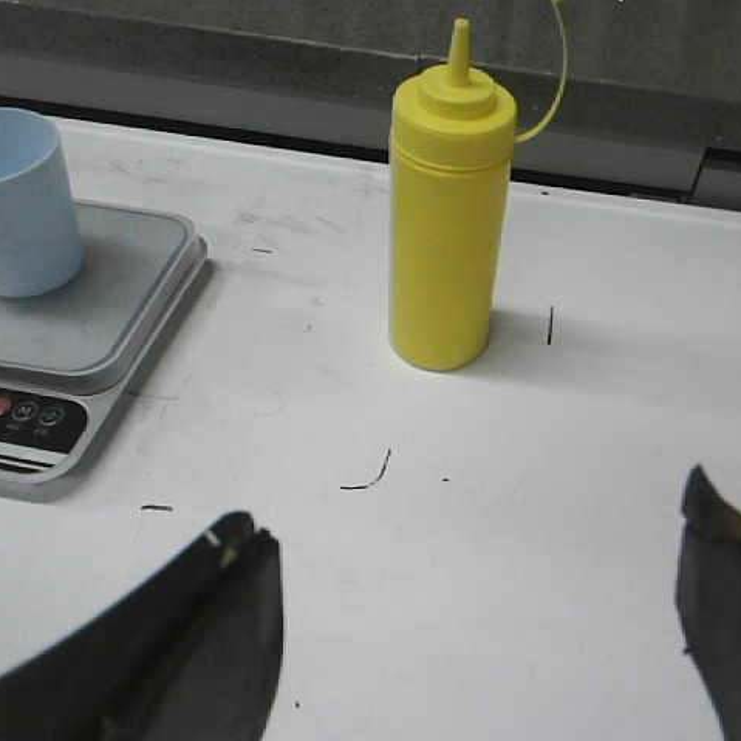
Question: How far apart are the fingertips and the cup, in cm? Format: JSON
Answer: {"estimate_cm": 38.7}

Question: How far apart are the fingertips and the scale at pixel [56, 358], in cm? Format: JSON
Answer: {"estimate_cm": 36.7}

